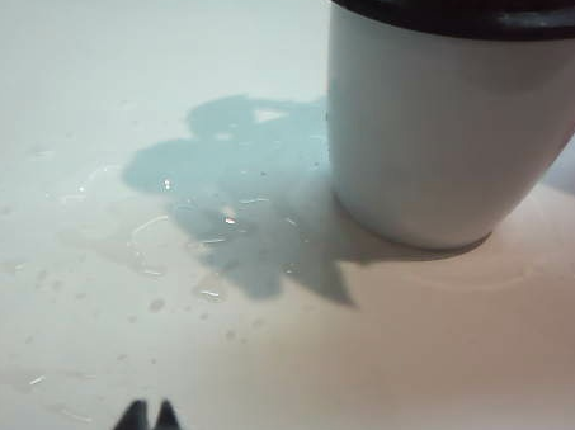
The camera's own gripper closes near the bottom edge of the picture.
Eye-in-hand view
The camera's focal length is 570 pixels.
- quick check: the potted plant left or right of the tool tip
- Right
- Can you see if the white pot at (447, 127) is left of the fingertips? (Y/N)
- N
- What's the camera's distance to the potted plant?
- 20.8 cm
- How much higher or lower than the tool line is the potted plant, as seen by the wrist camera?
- 1.9 cm up
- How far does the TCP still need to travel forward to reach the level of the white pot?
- 15.2 cm
